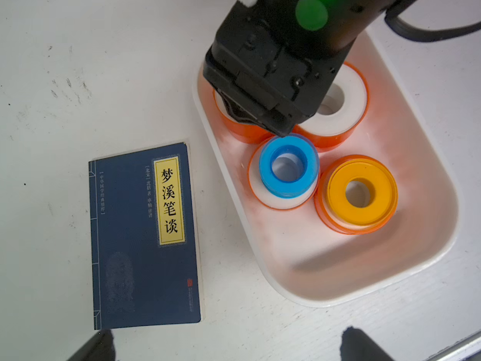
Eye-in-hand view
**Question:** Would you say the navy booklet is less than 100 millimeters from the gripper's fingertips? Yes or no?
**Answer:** No

